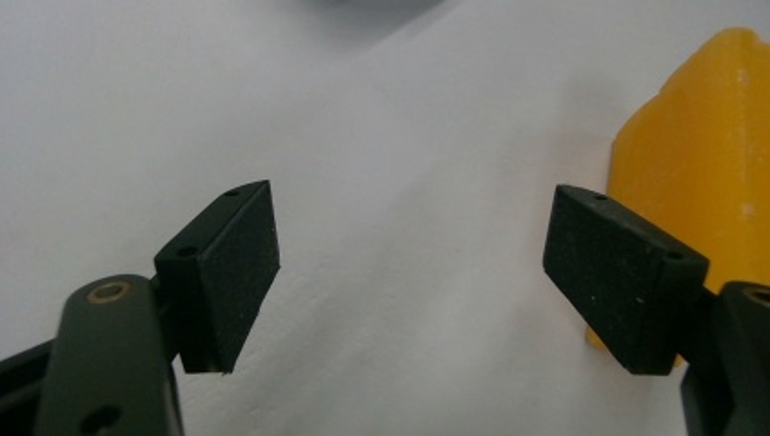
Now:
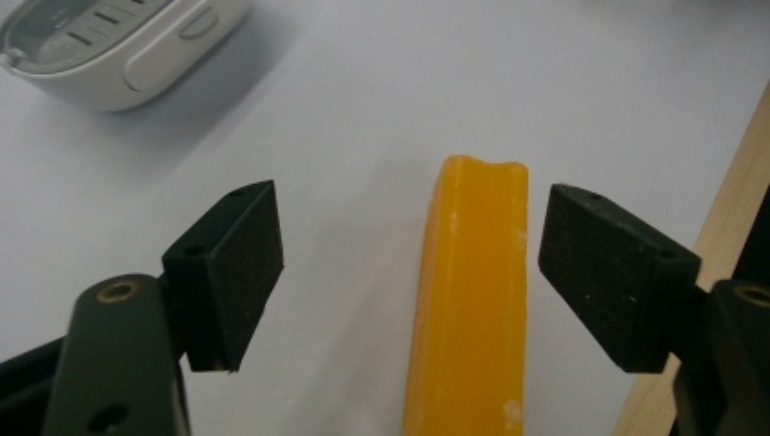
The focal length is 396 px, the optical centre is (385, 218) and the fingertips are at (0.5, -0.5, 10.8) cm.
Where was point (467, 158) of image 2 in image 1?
[749, 34]
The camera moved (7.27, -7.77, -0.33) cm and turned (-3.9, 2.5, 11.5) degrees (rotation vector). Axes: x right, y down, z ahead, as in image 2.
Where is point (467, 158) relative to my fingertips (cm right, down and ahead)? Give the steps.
Same point in image 1: (749, 34)
Lens distortion: small
Corrected for the turn = (749, 34) rotated by (3.9, -2.5, -11.5) degrees = (686, -61)
Parallax in x = 686 - 467 = 219 px
Pixels from centre = 686 - 385 = 301 px
Depth = (focal length * move right - pixels from centre * move ahead) / parallax = (396 * 7.27 - 301 * (-0.33)) / 219 = (2878.92 - (-99.33)) / 219 = 2978.25 / 219 = 13.6 cm
Right of the camera = (x - centre x) * depth / focal length = (467 - 385) * 13.6 / 396 = 2.8 cm
Down from the camera = (y - centre y) * depth / focal length = (158 - 218) * 13.6 / 396 = -2.1 cm
Offset = (right, down, depth) - fingertips = (2.8, -2.1, 13.6) - (0.5, -0.5, 10.8) = (2.3, -1.6, 2.8) cm
Between the fingers? no
